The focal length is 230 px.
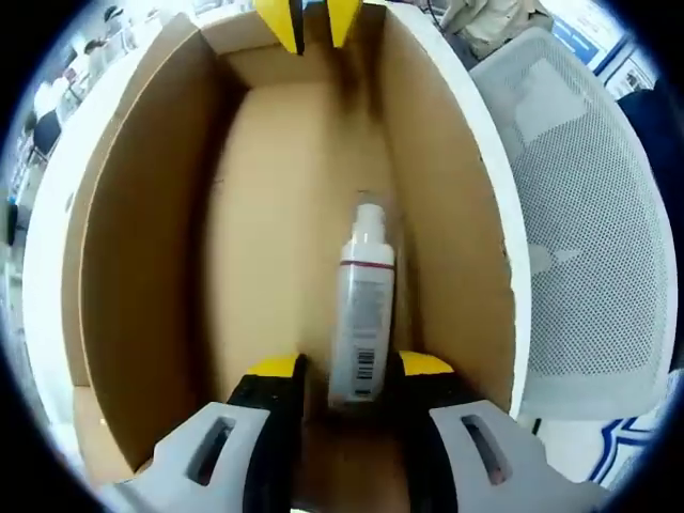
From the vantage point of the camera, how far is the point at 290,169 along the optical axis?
14.4 centimetres

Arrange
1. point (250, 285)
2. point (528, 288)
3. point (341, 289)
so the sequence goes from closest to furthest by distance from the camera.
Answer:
point (341, 289), point (250, 285), point (528, 288)

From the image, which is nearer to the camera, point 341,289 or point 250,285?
point 341,289

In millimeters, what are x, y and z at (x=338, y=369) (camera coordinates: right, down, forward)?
(-5, 53, 94)

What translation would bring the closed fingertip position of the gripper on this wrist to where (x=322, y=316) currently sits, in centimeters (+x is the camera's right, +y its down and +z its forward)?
(-1.4, -1.4, 0.2)

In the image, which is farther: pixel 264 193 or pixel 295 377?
pixel 264 193

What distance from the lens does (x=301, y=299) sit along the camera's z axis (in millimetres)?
128

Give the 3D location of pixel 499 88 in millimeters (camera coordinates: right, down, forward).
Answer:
(193, -214, 181)

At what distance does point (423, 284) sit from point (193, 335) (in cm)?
14.5

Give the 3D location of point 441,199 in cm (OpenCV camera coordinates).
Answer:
(3.8, -2.3, 8.6)

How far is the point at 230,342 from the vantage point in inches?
4.60

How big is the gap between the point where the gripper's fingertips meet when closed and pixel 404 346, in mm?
35

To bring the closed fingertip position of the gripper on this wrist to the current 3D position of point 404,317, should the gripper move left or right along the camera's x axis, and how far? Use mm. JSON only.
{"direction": "right", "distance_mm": 35}

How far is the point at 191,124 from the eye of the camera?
0.115m

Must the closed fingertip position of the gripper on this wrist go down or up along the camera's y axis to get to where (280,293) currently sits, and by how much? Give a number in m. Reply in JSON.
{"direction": "up", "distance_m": 0.028}

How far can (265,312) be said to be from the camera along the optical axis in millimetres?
124

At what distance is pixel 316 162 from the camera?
0.147m

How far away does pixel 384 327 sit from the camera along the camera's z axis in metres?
0.102

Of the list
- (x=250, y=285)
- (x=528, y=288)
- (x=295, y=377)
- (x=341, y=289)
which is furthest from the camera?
(x=528, y=288)

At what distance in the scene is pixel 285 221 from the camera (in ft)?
0.448

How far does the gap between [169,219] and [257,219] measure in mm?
60

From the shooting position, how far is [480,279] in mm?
64

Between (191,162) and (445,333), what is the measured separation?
191 mm

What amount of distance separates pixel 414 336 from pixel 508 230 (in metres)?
0.122

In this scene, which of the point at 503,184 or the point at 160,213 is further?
the point at 503,184

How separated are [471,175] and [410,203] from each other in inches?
2.36

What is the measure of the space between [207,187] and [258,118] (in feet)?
0.237
